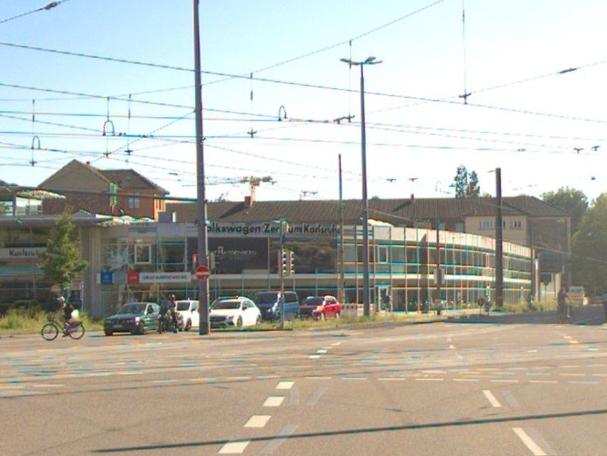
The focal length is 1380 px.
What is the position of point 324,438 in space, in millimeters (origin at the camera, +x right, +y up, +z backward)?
(243, -2278, -15629)

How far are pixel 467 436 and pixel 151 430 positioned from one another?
3.91m

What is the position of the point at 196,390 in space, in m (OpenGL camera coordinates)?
(-1.76, -2.55, -22.86)

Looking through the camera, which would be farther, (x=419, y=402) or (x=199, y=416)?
(x=419, y=402)

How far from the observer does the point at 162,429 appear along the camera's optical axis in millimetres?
17023

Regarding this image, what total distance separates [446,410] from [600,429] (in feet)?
10.5

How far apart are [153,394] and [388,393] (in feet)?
12.3

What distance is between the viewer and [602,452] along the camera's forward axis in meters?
14.4

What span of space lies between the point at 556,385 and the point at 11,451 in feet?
38.8

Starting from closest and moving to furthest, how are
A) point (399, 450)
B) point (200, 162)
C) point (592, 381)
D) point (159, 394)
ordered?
point (399, 450)
point (159, 394)
point (592, 381)
point (200, 162)

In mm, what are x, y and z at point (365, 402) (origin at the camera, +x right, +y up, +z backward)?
(928, -2493, -20700)

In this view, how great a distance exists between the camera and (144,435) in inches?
644

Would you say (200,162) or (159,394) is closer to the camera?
(159,394)

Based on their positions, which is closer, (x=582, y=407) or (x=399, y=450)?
(x=399, y=450)

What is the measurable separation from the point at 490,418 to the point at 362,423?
6.04 ft

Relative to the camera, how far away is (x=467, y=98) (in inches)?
1218

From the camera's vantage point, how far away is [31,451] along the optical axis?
14.7 m

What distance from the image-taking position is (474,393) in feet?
73.3

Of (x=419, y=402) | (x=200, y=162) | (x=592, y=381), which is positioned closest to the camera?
(x=419, y=402)

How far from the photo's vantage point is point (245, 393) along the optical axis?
22117 mm

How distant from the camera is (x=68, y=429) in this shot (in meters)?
16.9

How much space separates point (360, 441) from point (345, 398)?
6.08 meters

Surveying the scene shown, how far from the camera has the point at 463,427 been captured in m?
17.1
